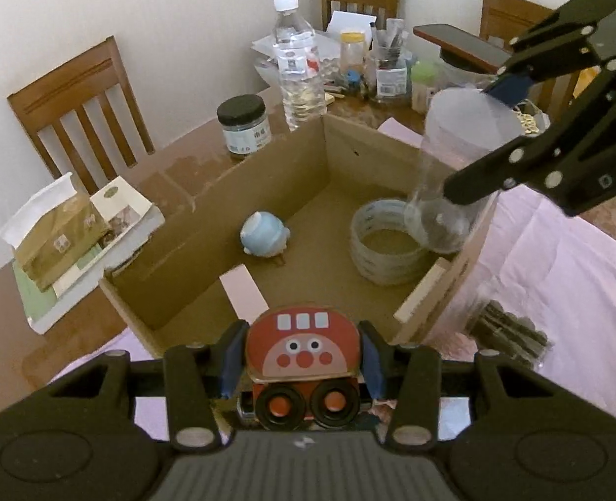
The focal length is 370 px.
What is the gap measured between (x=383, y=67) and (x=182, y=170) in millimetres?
365

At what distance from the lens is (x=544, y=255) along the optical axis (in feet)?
1.173

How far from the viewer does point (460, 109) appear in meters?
0.162

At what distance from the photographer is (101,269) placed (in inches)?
16.29

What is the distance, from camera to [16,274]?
1.370 feet

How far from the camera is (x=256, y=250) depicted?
1.226 feet

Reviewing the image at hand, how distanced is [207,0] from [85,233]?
3.490 ft

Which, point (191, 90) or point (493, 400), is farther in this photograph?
point (191, 90)

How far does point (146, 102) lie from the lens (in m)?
1.116

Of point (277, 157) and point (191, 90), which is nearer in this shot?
point (277, 157)

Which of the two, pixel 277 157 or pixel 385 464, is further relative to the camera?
pixel 277 157

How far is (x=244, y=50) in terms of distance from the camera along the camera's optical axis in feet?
4.104

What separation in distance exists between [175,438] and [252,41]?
1.475 metres

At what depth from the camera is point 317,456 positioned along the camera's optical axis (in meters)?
0.055

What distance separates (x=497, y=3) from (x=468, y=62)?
2.401ft

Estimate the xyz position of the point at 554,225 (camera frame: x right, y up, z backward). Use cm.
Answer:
(30.5, 2.9, -38.1)

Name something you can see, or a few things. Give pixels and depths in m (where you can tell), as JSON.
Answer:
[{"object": "tape roll", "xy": [384, 250]}, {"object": "water bottle", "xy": [298, 62]}, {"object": "pink block", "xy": [243, 294], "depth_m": 0.334}, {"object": "black-lidded jar", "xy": [243, 125], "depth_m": 0.492}, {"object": "open cardboard box", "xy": [219, 186], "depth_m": 0.341}, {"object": "red toy train", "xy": [301, 349], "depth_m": 0.127}]

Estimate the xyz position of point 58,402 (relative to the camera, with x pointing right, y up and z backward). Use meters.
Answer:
(-0.053, -0.033, -0.060)
